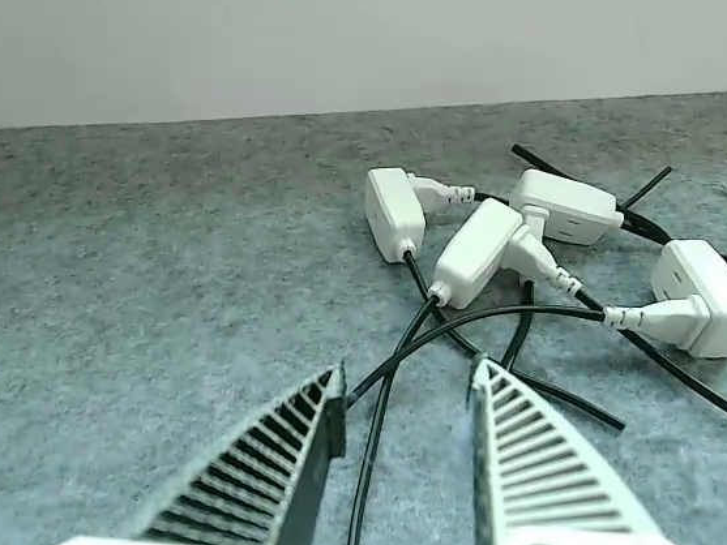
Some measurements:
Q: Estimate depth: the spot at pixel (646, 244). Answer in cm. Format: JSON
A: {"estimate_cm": 32.4}
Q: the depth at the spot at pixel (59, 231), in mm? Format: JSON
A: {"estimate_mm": 381}
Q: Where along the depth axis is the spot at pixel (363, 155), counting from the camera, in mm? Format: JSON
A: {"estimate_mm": 434}
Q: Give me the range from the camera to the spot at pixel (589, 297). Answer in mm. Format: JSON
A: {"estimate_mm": 274}
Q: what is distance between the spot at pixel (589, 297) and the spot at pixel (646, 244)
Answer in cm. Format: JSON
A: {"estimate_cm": 7.7}
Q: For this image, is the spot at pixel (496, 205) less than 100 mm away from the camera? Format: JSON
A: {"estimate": false}
